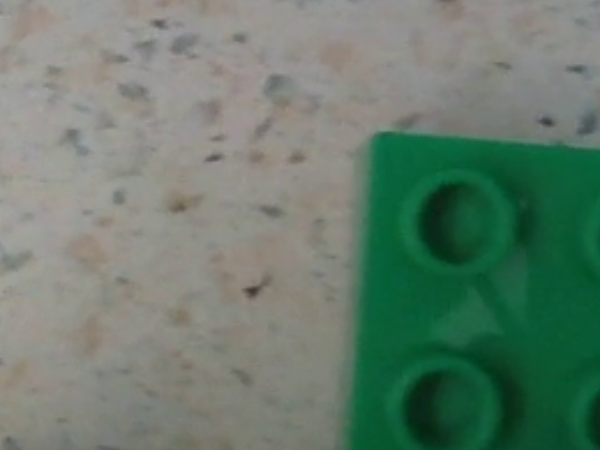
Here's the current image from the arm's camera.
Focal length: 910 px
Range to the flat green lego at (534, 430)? 85 millimeters.
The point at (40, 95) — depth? 100 millimeters.
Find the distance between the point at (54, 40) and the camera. 100 millimeters.
